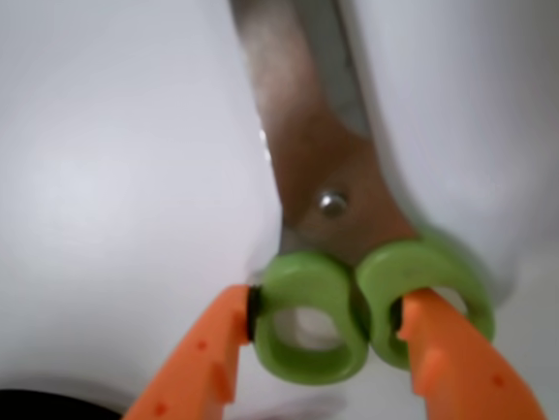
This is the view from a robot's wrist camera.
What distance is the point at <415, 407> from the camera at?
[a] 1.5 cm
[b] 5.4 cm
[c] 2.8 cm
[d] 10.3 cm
d
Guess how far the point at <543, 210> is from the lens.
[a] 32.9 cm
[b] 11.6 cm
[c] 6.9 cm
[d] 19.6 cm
c
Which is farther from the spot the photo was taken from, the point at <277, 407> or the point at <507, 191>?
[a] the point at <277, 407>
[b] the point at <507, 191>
a
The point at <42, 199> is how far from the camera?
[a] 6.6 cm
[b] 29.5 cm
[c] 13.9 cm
a
